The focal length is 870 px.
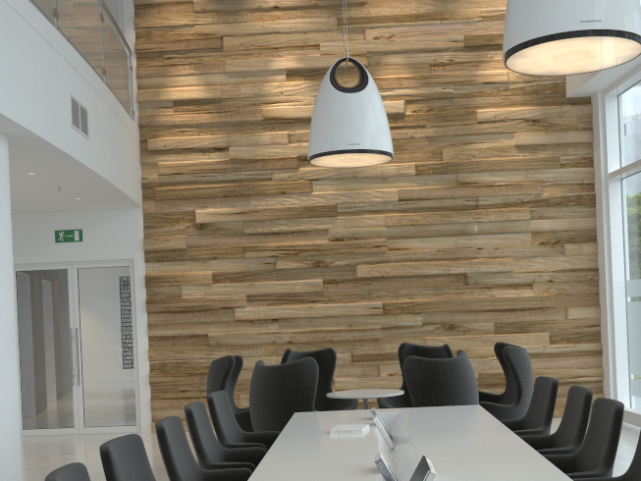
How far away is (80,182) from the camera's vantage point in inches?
388

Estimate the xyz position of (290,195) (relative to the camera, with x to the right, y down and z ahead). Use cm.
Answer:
(-41, -60, 1194)

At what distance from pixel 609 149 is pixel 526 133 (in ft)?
3.62

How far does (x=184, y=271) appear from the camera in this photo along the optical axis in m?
12.0

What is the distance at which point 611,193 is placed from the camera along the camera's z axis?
1128 cm

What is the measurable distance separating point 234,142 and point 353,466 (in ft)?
26.8

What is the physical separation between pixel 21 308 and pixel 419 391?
23.1 ft

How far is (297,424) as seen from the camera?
244 inches

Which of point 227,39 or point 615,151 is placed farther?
point 227,39

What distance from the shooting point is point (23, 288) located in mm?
12322

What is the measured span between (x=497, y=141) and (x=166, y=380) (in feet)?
18.1

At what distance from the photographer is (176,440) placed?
16.1ft

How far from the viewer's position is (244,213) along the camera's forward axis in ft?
39.3

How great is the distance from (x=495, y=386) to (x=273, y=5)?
597cm

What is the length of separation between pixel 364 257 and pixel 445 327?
144cm

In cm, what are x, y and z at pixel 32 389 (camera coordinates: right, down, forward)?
(-400, 208, 1219)

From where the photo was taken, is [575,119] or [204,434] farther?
[575,119]

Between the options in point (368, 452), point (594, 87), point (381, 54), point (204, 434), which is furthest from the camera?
point (381, 54)

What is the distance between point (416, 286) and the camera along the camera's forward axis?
38.5 ft

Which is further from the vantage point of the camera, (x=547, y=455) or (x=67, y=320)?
(x=67, y=320)

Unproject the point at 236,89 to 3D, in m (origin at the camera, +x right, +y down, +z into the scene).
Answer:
(-1.14, -2.04, 12.13)

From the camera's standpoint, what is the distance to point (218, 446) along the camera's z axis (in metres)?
5.87

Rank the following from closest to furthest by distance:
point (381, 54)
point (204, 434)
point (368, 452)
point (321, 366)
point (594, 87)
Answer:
point (368, 452) → point (204, 434) → point (321, 366) → point (594, 87) → point (381, 54)
